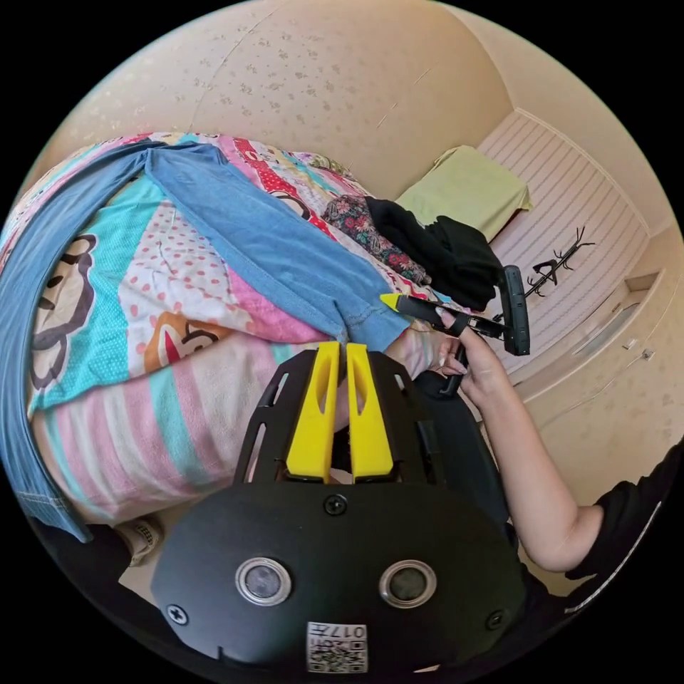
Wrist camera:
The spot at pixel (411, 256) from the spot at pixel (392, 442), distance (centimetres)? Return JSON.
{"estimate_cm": 66.3}
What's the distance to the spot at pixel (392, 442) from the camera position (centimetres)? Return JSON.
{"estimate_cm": 6.9}
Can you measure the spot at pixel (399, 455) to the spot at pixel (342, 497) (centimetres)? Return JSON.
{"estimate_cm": 2.6}
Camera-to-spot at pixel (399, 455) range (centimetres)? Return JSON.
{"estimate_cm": 6.4}
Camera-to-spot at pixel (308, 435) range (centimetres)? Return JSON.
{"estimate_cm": 7.1}
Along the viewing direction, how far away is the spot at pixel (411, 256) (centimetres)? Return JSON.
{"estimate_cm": 60.3}
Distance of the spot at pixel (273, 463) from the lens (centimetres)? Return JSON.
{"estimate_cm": 6.0}
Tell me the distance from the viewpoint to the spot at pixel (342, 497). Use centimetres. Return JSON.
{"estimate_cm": 4.8}
